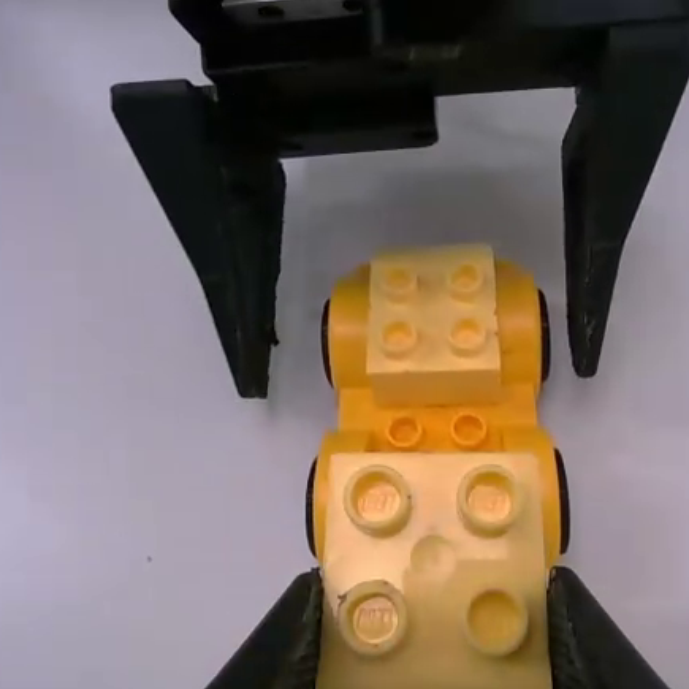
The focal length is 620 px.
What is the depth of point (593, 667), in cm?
6.5
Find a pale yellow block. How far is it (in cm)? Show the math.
Pixel: (434, 355)
Endpoints: (431, 250), (434, 405)
Apparent span = sqrt((434 - 431)**2 + (405 - 250)**2) = 155 px
Physical span ~ 4.0 cm
Distance from the camera = focal length * physical span / apparent span = 620 * 4.0 / 155 = 16.0 cm
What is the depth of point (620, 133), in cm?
13.6
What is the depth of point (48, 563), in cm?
16.7
